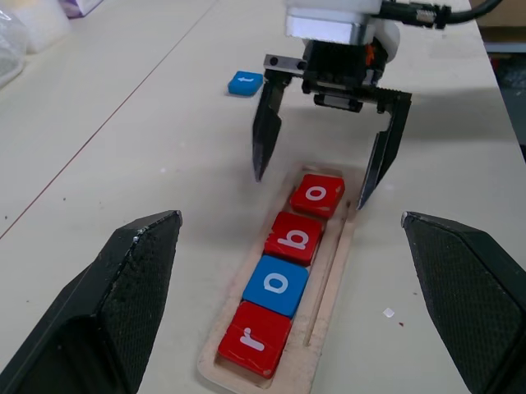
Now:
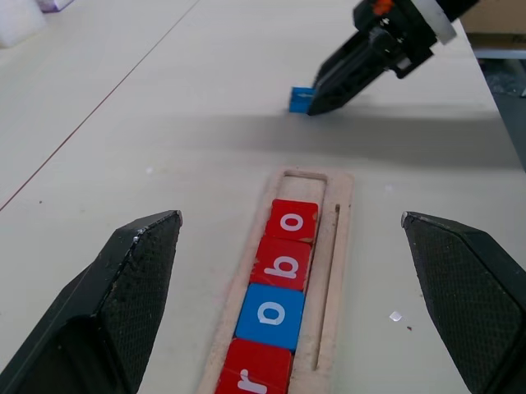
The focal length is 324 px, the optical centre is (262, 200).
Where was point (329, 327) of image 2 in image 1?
[322, 310]
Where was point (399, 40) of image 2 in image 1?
moved
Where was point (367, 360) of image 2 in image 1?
[355, 340]
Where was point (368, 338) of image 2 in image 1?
[358, 320]
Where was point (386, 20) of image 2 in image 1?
moved
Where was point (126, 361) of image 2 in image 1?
on the gripper
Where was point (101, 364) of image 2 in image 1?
on the gripper
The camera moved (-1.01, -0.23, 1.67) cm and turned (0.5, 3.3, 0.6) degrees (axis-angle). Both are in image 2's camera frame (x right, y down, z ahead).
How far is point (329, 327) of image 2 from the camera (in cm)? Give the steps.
Match in image 1: (322, 310)
Lens distortion: small
Without the rotation = (322, 310) rotated by (-0.5, -3.3, -0.6) degrees = (304, 312)
Disparity in x = 304 - 329 = -25 px
Pixels from centre = 304 - 262 = 42 px
Depth = (focal length * move right - pixels from centre * move ahead) / disparity = (324 * (-1.01) - 42 * 1.67) / (-25) = (-327.24 - 70.14) / (-25) = -397.38 / (-25) = 15.9 cm
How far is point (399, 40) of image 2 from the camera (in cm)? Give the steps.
Match in image 1: it moved, so can't triangulate
Depth ≈ 21.8 cm
